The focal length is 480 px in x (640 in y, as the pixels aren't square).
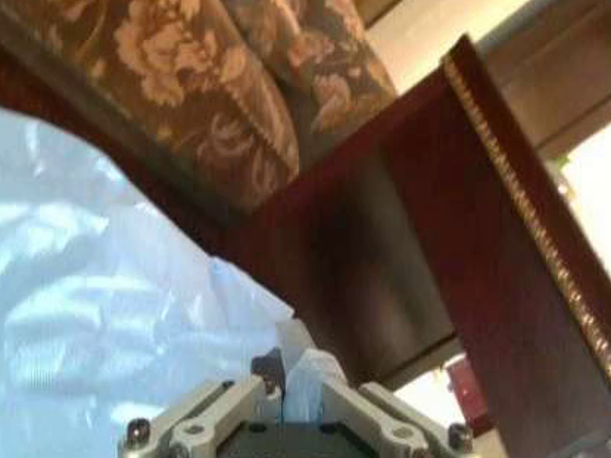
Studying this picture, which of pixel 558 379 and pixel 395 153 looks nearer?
pixel 558 379

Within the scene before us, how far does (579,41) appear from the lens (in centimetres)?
243.0

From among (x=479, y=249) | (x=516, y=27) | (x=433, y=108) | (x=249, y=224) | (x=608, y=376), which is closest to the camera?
(x=608, y=376)

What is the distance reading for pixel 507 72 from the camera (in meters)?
2.444

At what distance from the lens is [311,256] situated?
715 millimetres

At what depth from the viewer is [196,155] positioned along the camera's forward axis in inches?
40.05

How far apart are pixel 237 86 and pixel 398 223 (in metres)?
0.487

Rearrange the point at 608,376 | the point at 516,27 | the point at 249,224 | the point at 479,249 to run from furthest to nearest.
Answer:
the point at 516,27 → the point at 249,224 → the point at 479,249 → the point at 608,376

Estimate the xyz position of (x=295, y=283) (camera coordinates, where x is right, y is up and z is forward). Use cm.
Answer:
(-1.7, -6.1, 72.6)

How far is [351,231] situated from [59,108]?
0.617 meters

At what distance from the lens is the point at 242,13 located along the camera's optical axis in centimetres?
113.4

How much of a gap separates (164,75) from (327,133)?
58.5 cm

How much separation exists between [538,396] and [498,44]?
2.073 meters

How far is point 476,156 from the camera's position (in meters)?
0.664

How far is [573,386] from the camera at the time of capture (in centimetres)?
55.3

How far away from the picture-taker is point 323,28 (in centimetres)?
152.1

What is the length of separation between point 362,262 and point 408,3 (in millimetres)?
2432

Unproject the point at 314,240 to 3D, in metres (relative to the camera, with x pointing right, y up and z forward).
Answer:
(0.011, -0.013, 0.725)

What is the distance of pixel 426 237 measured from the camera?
0.656m

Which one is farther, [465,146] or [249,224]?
[249,224]

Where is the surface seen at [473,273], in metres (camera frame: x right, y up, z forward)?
(0.208, -0.041, 0.623)

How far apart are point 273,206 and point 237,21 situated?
20.37 inches

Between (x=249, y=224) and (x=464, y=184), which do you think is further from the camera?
(x=249, y=224)
